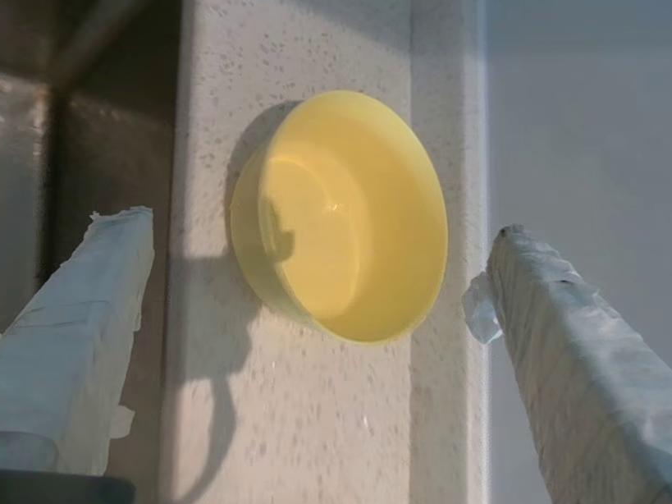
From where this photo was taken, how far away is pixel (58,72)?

It's 37.8 centimetres away.

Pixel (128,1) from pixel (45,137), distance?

17.8 centimetres

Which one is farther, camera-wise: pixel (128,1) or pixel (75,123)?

Pixel (75,123) lies farther out.

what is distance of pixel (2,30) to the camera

It's roughly 32.8 centimetres from the lens.

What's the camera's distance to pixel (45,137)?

Maybe 41.5 centimetres.

